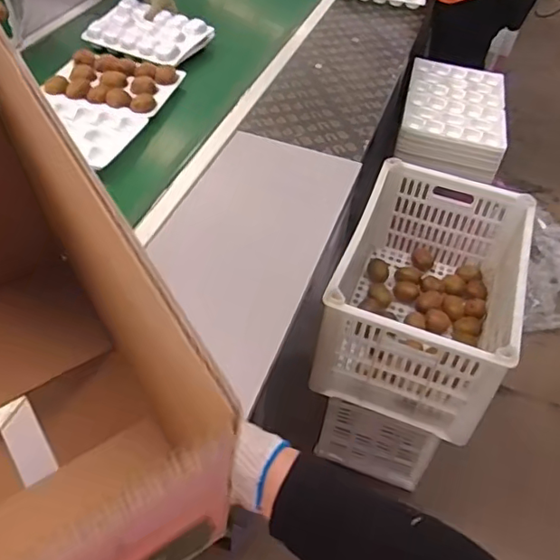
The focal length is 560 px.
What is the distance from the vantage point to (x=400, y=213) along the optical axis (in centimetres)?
150.0

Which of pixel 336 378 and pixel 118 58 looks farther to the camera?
pixel 118 58

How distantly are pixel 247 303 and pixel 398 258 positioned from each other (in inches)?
27.61

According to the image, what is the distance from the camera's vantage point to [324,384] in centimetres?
122.9

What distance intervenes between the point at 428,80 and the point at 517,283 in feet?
3.661

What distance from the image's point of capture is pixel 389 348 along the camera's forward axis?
3.609 ft

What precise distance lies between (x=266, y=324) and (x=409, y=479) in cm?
96.5

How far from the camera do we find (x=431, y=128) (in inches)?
68.51

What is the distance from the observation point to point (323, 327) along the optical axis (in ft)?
3.637

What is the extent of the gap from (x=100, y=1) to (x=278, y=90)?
763mm

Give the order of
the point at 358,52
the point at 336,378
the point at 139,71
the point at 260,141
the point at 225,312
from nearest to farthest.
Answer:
the point at 225,312, the point at 336,378, the point at 260,141, the point at 139,71, the point at 358,52

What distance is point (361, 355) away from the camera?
1.151m

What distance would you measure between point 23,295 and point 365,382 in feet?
2.603

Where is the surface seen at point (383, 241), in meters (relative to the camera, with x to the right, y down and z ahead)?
(0.286, -0.108, 1.553)

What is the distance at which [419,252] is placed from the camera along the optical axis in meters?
1.551

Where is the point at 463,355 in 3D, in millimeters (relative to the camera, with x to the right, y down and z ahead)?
(340, 139, 1036)

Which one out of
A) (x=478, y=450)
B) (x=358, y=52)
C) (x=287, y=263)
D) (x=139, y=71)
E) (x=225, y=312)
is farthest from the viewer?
(x=478, y=450)

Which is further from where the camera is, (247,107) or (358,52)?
(358,52)

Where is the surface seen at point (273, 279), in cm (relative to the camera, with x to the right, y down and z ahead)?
(-1.1, -0.2, 101.1)

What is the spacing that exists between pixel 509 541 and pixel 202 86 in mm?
1703

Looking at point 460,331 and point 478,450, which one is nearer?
point 460,331

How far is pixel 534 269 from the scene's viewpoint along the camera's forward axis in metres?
2.462

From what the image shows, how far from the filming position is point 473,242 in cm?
150.4
